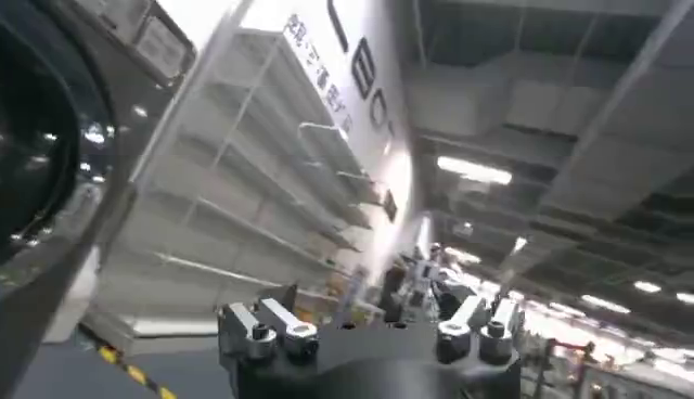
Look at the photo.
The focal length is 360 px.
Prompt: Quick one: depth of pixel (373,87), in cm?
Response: Maybe 392.9 cm.

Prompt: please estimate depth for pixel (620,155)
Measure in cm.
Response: That's 391.4 cm.

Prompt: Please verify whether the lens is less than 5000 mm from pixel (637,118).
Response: Yes.

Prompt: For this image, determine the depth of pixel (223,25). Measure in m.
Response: Pixel (223,25) sits about 1.828 m away.

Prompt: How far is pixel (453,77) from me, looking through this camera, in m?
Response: Approximately 4.510 m.

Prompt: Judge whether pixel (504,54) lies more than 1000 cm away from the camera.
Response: No.

